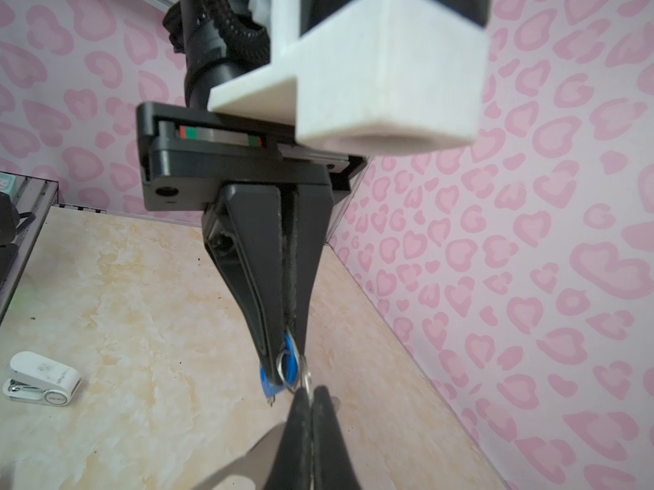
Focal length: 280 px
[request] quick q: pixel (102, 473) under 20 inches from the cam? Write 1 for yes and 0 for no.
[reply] 1
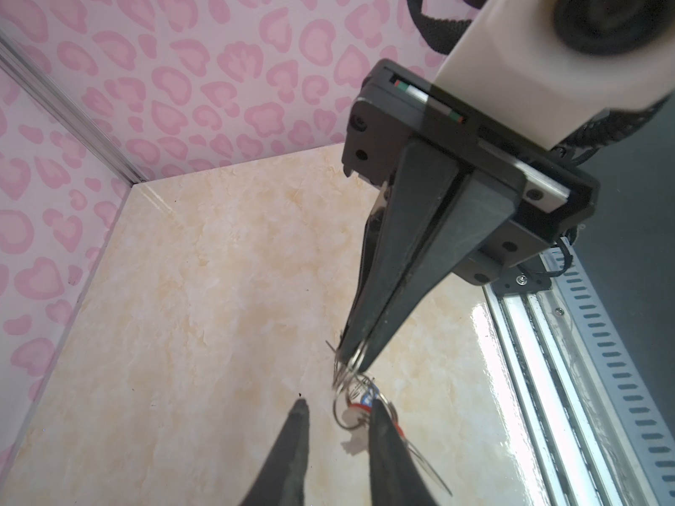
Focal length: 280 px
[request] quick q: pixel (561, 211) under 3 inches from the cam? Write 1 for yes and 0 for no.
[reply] 0
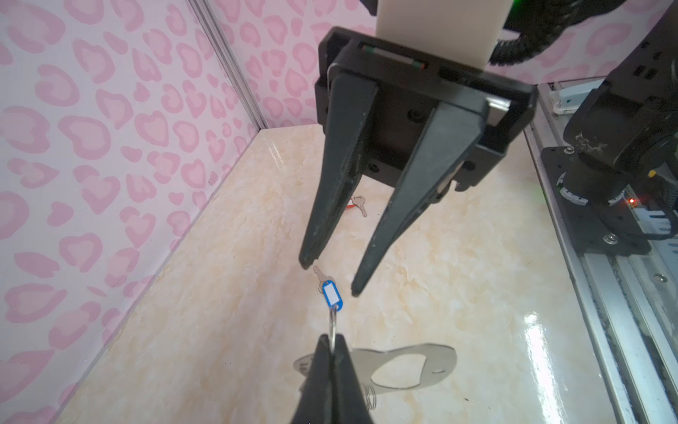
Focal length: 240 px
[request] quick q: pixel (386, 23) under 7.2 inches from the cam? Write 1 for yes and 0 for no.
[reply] 1
